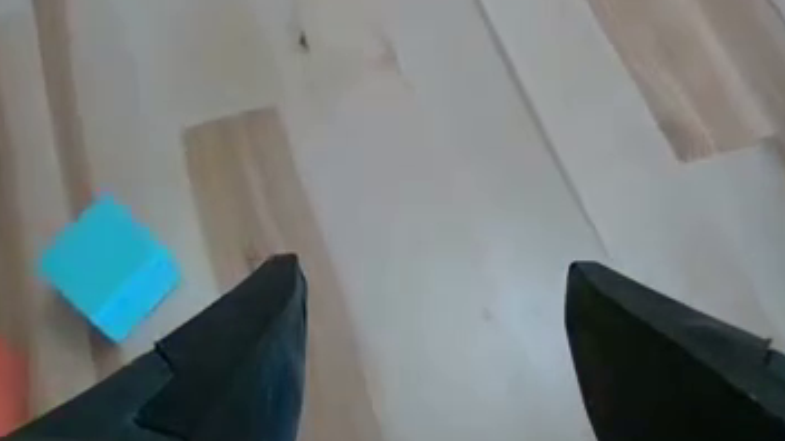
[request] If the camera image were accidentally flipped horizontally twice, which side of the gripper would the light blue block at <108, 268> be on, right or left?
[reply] left
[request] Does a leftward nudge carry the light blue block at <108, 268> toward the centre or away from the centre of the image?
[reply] away from the centre
